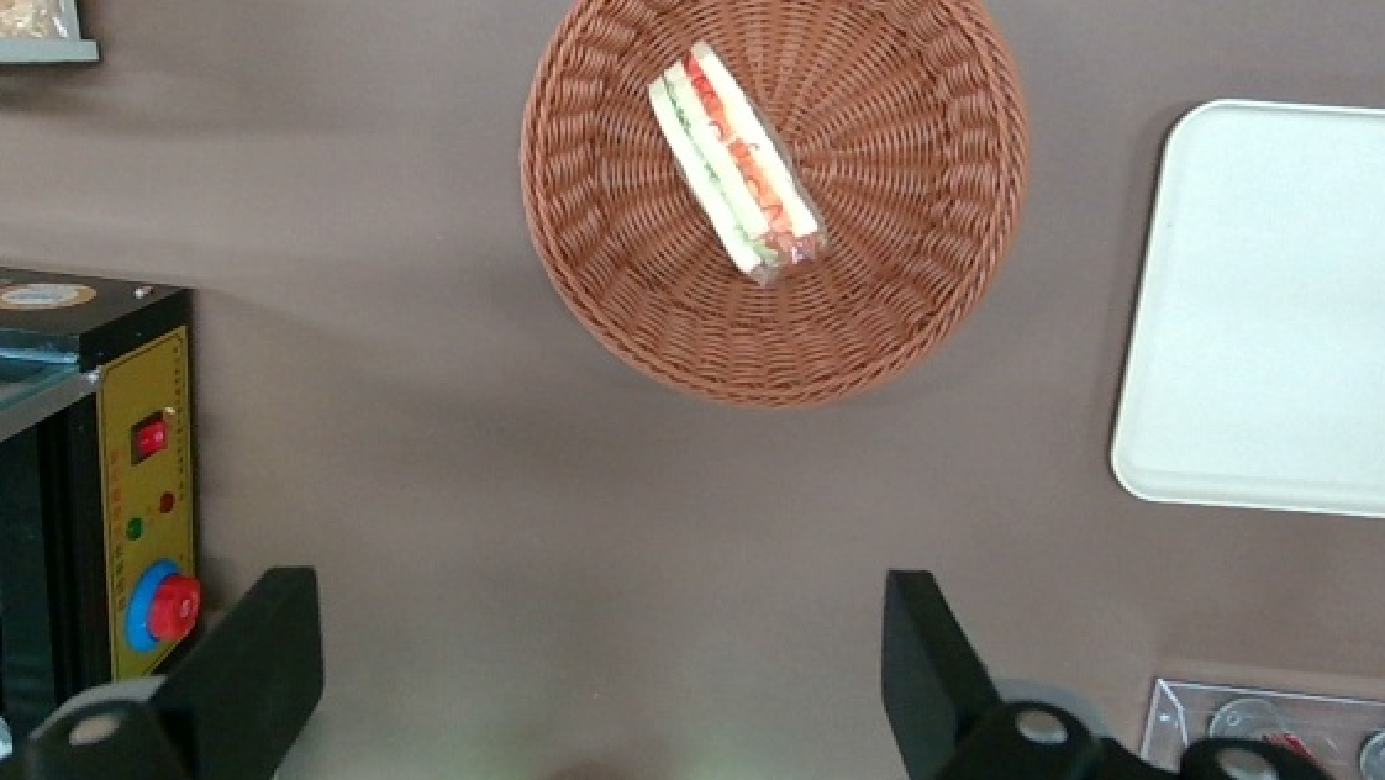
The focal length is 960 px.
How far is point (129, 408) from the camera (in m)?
0.582
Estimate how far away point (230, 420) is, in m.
0.671
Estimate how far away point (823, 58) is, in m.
0.576
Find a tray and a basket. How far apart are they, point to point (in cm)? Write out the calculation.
Tray: pixel (1297, 344), depth ≈ 61.6 cm
Basket: pixel (852, 35), depth ≈ 57.5 cm
Offset in the image plane ≈ 35.1 cm
Depth offset = 61.6 - 57.5 = 4.1 cm
Distance = √(offset in the image plane² + depth offset²) = √(35.1² + 4.1²) = 35.3 cm
